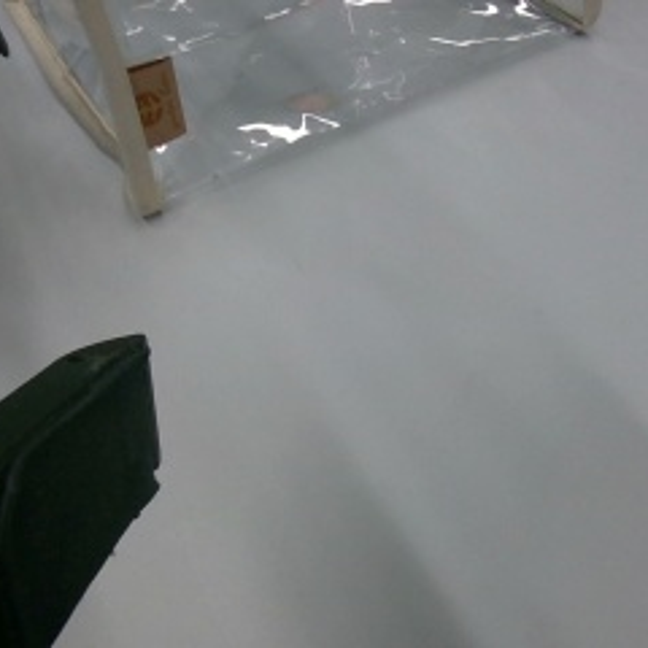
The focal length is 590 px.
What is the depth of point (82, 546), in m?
0.067
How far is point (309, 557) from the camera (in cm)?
16.9
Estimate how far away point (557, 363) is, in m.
0.204
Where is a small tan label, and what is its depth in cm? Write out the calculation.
Pixel: (152, 74)
Endpoints: (148, 62), (168, 140)
Size in pixels = √((168 − 148)² + (140 − 62)²) = 81 px
Real size ≈ 2.9 cm
Depth = focal length × real size ÷ size in pixels = 590 × 2.9 ÷ 81 = 21.1 cm
